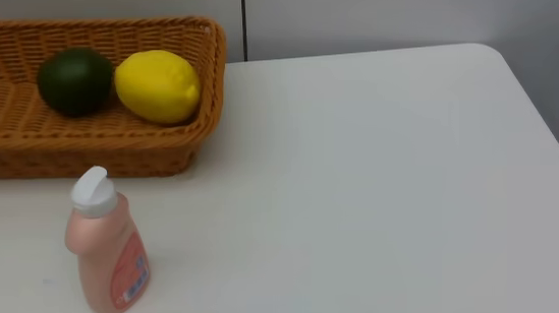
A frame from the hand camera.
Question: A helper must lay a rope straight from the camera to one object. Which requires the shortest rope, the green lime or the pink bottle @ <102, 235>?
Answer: the pink bottle

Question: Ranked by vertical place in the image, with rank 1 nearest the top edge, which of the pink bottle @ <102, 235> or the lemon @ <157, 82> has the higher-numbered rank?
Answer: the pink bottle

